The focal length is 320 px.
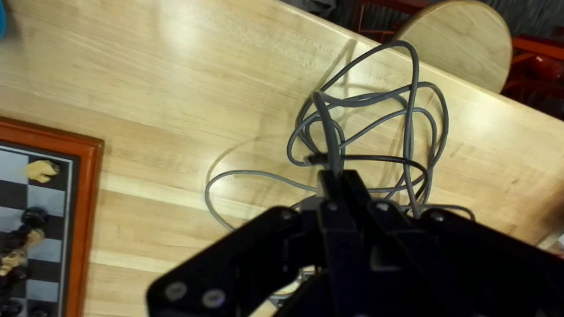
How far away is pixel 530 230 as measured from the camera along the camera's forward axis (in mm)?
578

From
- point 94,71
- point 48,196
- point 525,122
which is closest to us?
point 94,71

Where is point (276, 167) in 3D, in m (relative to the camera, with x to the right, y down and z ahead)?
(-0.009, 0.013, 0.440)

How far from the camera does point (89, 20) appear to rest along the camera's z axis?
12.93 inches

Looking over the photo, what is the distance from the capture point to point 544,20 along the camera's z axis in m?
1.44

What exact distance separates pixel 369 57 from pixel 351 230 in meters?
0.33

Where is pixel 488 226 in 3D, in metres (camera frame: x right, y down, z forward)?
(0.354, 0.116, 0.554)

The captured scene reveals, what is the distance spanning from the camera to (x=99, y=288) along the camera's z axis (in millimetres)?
483

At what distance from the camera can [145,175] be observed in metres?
0.42

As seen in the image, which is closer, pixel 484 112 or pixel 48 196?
pixel 48 196

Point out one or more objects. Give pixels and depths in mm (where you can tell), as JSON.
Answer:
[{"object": "bench", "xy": [176, 87], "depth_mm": 374}, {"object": "grey cable", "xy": [330, 134]}]

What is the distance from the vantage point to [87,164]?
1.237 ft

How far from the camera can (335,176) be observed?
0.16 meters

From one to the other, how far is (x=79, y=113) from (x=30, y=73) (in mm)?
60

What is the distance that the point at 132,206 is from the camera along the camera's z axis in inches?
16.99

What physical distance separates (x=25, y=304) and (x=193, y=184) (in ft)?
0.96

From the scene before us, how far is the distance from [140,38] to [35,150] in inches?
6.77
